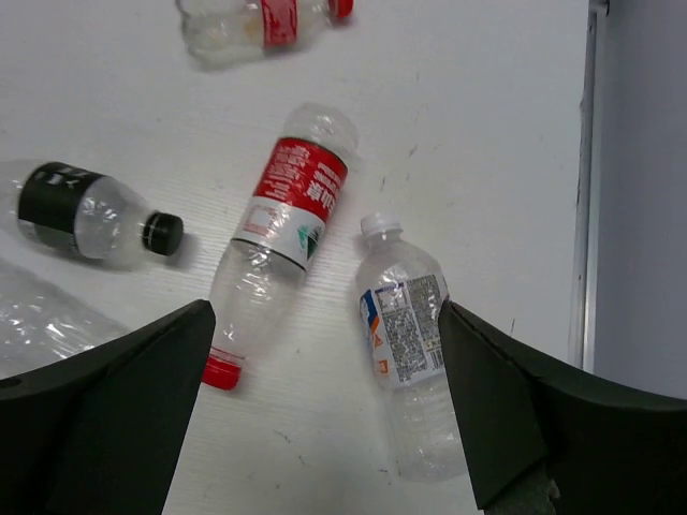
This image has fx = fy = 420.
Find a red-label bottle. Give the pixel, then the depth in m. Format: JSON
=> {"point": [281, 220], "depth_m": 0.30}
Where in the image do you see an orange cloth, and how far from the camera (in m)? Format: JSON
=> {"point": null, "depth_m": null}
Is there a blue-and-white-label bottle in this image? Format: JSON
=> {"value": true}
